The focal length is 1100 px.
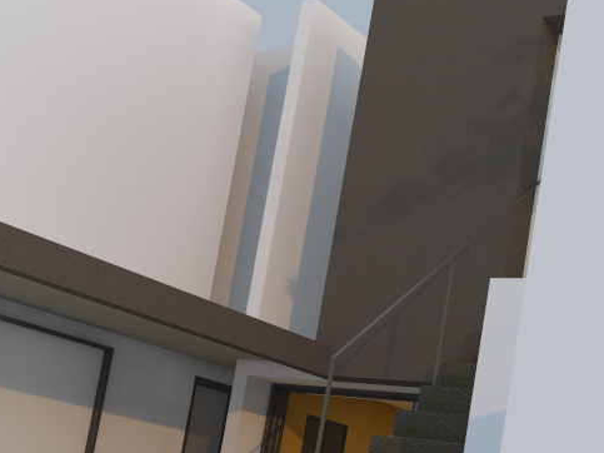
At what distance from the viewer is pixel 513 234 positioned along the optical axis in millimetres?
8686

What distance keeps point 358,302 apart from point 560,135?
315 inches

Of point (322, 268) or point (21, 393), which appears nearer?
point (21, 393)

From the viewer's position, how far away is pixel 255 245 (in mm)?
11871

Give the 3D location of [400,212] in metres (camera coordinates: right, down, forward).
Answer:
(0.83, -0.12, 9.37)

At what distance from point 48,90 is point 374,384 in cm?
369

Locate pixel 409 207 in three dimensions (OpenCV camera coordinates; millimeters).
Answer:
(902, -160, 9330)

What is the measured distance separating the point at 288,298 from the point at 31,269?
4.01m

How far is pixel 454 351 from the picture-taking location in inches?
339

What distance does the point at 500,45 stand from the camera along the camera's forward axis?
9266mm

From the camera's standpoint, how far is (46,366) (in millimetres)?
9527

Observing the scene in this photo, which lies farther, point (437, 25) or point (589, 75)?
point (437, 25)

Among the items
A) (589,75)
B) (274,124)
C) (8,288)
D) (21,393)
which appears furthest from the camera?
(274,124)

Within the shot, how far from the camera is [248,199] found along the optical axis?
12147mm

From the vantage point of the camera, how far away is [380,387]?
948cm

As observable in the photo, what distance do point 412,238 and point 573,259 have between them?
792 centimetres

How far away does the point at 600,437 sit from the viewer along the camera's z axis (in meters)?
1.22

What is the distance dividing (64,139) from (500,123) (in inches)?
146

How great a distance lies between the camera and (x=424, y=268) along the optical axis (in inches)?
356

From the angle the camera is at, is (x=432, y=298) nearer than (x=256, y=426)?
Yes

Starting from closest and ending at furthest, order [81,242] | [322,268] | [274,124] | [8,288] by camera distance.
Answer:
[8,288] < [81,242] < [322,268] < [274,124]

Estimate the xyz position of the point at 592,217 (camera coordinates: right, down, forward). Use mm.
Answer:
(348, -12, 1319)

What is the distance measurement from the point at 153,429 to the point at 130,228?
1899mm
